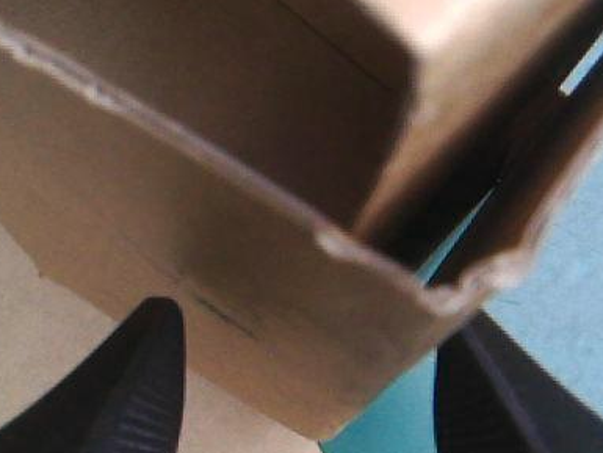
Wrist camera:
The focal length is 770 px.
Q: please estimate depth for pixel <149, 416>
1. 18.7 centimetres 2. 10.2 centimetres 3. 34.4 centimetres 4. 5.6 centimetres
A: 2. 10.2 centimetres
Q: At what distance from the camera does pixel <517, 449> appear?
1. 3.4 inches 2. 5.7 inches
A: 1. 3.4 inches
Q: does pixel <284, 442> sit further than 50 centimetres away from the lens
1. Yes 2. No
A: 2. No
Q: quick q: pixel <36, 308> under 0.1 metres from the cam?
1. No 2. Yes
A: 1. No
